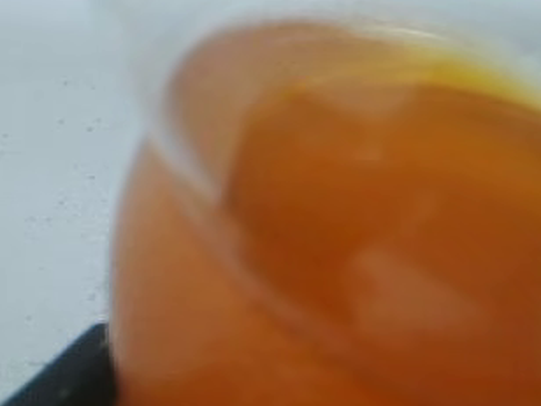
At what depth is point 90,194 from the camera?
192 mm

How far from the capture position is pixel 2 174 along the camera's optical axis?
19.4 centimetres

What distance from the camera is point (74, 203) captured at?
189 millimetres

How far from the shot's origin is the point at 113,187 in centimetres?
19.5

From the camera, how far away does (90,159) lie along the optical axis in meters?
0.203

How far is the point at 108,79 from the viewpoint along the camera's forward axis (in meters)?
0.230

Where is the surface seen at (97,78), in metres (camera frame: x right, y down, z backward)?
(-0.045, -0.033, -0.230)

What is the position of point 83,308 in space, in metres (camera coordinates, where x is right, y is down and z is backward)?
(-0.035, 0.019, -0.166)

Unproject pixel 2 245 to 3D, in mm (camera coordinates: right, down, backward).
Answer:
(-53, 8, -176)

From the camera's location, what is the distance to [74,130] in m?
0.210

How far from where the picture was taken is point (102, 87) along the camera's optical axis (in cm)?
22.8

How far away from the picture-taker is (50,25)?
25.0cm
